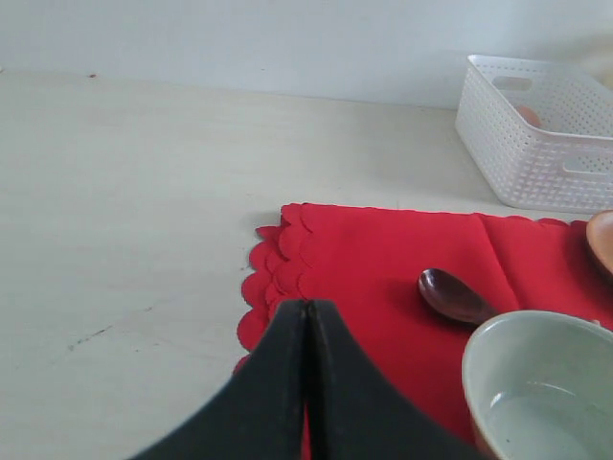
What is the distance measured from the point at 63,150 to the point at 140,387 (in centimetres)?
30.6

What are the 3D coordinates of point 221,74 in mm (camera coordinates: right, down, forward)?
(-115, -186, 655)

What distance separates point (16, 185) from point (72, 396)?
243mm

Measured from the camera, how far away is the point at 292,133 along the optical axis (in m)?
0.579

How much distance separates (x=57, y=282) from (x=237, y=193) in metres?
0.176

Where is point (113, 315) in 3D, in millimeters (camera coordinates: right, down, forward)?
(-131, 74, 327)

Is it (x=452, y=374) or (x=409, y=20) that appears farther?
(x=409, y=20)

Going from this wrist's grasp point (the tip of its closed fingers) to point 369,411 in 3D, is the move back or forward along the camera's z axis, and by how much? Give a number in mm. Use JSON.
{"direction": "back", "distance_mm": 50}

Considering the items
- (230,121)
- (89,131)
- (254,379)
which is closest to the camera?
(254,379)

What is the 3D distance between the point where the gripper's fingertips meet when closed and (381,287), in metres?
0.256

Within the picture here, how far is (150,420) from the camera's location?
0.270 meters

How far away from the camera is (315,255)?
1.272 feet

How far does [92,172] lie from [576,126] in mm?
555

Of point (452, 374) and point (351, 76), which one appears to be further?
point (351, 76)

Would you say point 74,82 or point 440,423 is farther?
point 74,82

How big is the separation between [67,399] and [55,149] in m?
0.304

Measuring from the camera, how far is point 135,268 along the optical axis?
0.365 metres

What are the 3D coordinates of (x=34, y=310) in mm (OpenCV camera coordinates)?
(-184, 70, 324)

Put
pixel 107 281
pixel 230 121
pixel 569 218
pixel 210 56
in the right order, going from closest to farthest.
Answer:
pixel 107 281 → pixel 569 218 → pixel 230 121 → pixel 210 56

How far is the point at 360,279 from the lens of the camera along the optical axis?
0.372 metres

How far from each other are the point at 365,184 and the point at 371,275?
0.480 feet

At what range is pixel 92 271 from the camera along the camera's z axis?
0.358m

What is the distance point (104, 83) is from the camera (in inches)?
25.12

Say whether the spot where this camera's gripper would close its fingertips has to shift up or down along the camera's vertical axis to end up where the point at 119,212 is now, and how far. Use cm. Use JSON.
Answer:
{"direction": "up", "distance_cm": 2.9}

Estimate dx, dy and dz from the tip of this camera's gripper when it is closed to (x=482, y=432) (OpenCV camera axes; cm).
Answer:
(8.2, 7.3, 10.4)

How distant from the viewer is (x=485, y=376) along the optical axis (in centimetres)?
27.9

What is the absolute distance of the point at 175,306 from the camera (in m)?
0.338
